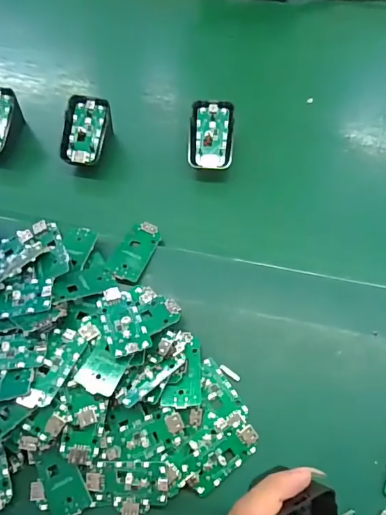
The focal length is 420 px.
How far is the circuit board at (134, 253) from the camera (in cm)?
39.3
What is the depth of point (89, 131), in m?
0.419
